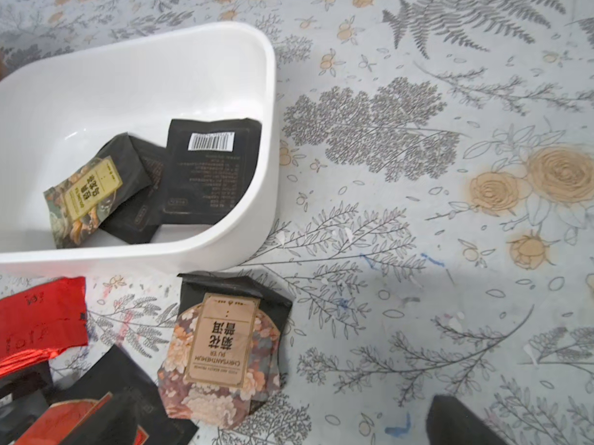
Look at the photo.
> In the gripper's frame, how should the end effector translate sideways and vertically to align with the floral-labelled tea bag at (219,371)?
left by 3.7 cm; down by 6.6 cm
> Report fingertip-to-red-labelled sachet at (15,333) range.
20.6 cm
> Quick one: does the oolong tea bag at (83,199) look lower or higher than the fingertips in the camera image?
higher
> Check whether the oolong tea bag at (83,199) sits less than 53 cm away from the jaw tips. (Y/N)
Y
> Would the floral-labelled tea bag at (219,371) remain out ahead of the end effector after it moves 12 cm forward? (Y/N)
N
